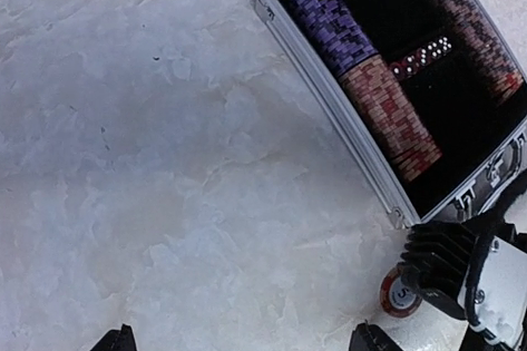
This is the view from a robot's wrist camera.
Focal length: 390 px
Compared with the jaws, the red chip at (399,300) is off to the right.
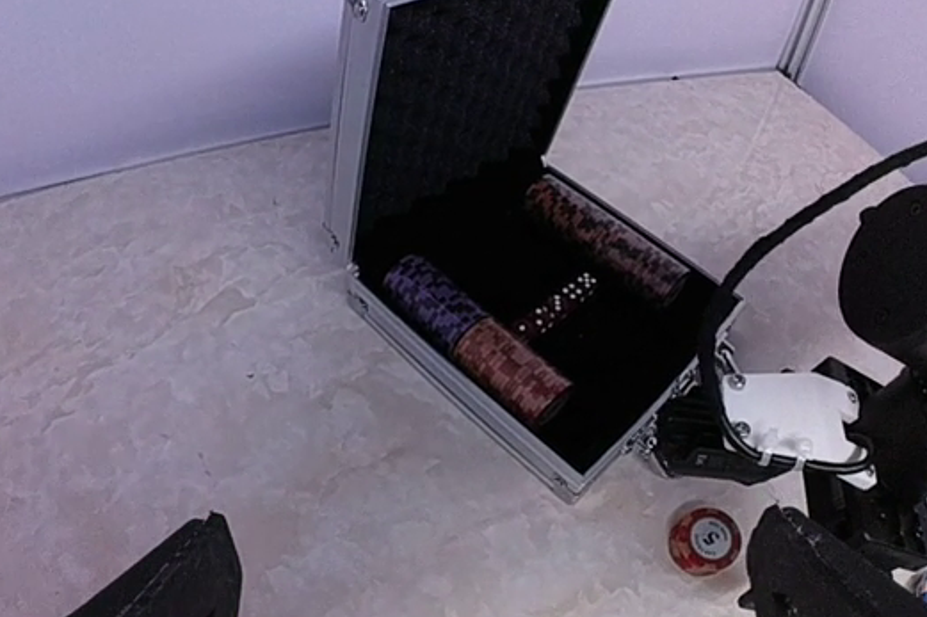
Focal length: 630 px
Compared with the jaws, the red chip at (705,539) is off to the right.
